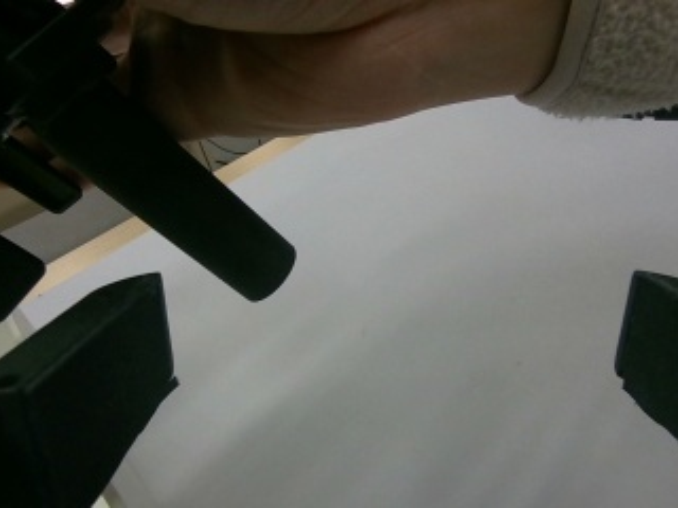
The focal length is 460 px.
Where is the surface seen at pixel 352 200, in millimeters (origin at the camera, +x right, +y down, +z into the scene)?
(13, -48, 411)

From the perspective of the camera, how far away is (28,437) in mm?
65

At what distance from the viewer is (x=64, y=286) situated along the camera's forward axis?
1.308 feet

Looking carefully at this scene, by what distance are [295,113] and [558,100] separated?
66 mm

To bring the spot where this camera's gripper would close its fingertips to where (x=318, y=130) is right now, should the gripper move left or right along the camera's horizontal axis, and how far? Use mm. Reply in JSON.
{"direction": "left", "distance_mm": 19}

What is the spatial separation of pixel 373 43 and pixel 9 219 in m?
1.769

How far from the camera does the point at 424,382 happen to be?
0.239 metres

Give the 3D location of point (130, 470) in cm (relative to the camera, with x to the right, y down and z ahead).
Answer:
(-10.6, 11.0, 23.4)

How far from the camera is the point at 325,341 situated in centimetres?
27.8

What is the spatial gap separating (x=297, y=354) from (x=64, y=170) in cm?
16.8

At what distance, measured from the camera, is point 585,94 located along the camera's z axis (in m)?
0.101

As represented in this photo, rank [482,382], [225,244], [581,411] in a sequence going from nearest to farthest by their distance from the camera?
[225,244]
[581,411]
[482,382]

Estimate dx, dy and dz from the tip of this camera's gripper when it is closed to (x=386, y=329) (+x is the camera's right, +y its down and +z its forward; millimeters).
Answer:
(14, 39, 163)

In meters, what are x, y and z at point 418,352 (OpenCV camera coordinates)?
(0.045, 0.055, 0.255)

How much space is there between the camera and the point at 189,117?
103mm

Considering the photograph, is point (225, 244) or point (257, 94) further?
point (225, 244)

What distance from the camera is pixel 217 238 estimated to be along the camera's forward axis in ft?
0.411

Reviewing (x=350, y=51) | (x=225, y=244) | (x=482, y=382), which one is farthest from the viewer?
(x=482, y=382)

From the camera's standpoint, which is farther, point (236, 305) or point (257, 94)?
point (236, 305)

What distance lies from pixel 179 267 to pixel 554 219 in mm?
295

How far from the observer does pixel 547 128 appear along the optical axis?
1.476ft

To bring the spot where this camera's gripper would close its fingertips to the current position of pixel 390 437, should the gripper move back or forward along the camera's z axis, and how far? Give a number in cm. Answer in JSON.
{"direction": "forward", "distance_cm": 10.5}

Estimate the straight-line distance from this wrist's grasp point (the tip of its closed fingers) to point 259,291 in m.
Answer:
0.051

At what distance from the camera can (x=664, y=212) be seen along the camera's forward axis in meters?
0.308

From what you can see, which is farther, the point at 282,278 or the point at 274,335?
the point at 274,335

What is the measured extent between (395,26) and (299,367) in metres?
0.215

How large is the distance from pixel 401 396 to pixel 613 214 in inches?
8.21
